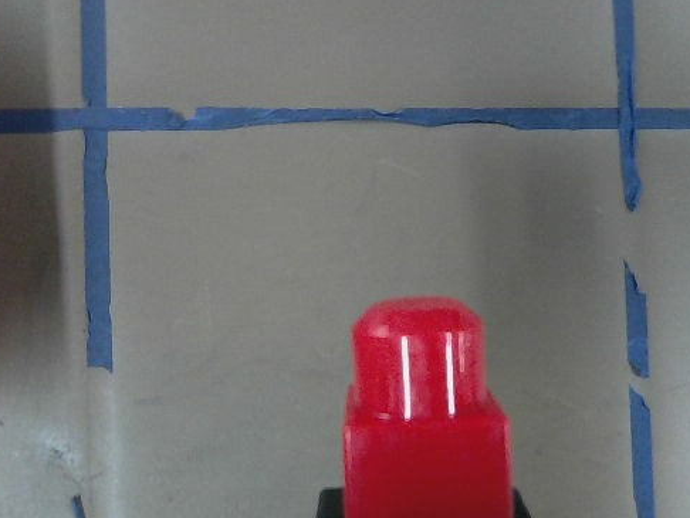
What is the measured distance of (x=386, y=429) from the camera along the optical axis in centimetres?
12.6

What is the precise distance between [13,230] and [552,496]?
0.261 m

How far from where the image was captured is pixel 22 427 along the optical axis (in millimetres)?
276

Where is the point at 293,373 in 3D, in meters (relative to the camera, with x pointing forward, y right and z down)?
(0.285, -0.022, 0.050)

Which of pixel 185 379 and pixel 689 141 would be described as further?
pixel 689 141

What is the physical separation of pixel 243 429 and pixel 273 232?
0.086 meters

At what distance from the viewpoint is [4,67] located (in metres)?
0.282

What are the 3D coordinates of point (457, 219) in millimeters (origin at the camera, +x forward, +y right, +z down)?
(295, 50, -18)

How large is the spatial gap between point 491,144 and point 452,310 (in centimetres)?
17.8

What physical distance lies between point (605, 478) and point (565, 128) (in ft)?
0.531

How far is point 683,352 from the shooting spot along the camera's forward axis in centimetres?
30.0

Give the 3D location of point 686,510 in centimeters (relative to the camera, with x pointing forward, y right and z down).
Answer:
(29.7, 15.9, 11.7)

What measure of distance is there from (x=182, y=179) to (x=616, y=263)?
198 millimetres

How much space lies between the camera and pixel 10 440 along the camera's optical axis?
0.276 metres

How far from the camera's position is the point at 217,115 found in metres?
0.288

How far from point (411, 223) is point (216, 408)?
11.6 centimetres

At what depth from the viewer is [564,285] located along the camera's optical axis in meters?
0.297

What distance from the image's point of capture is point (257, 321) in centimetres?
28.5

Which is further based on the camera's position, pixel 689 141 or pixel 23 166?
pixel 689 141

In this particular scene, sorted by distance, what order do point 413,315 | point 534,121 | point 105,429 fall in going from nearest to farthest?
point 413,315
point 105,429
point 534,121

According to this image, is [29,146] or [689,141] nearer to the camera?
[29,146]

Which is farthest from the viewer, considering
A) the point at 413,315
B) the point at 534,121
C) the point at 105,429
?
the point at 534,121

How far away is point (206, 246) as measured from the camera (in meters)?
0.285
